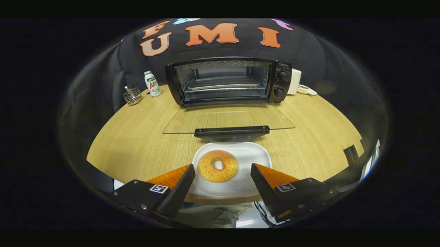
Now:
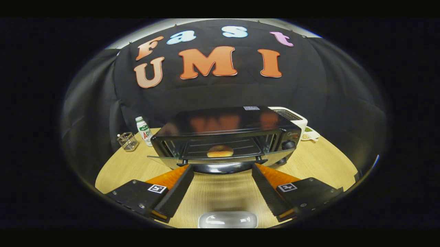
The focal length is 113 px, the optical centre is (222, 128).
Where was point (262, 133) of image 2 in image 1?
[258, 64]
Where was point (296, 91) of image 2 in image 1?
[295, 61]
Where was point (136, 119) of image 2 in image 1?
[146, 75]
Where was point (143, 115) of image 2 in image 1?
hidden
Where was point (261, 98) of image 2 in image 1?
hidden
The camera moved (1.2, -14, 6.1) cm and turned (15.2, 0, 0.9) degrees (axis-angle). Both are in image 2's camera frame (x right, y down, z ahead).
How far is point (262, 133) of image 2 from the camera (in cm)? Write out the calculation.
In image 1: (258, 64)
Lens distortion: too large to triangulate
Estimated depth ≈ 22.8 cm
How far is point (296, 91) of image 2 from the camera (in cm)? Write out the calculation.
In image 1: (295, 61)
Lens distortion: too large to triangulate
Estimated depth ≈ 74.9 cm
